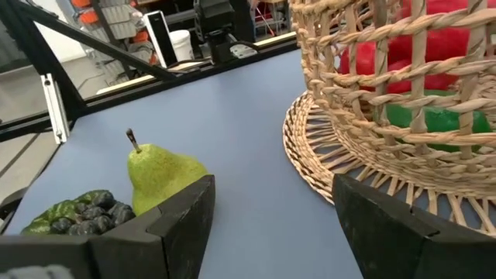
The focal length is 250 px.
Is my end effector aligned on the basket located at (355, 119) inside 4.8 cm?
nope

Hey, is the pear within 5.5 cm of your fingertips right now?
nope

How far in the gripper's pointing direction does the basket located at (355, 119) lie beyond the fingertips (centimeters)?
9.7

